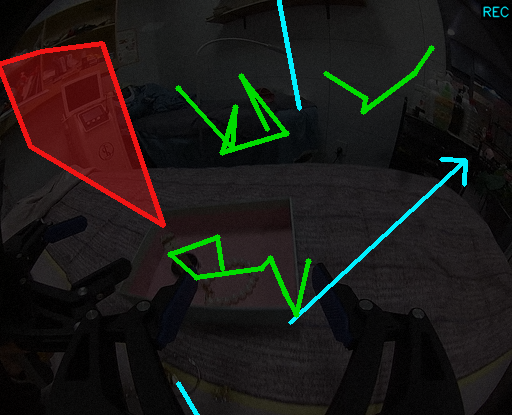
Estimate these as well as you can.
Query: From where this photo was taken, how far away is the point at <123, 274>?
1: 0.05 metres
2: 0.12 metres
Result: 2
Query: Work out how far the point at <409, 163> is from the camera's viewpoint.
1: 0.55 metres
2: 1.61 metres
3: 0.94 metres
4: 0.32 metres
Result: 1
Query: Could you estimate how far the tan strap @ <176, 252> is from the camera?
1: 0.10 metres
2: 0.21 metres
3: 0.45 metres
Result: 2
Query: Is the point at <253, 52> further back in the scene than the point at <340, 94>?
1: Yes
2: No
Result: 1
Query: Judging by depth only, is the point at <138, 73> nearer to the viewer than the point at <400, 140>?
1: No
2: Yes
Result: 1
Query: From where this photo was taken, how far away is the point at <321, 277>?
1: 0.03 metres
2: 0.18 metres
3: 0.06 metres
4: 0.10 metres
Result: 4
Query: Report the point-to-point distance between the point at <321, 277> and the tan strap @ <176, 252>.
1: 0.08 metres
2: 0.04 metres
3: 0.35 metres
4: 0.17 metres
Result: 4
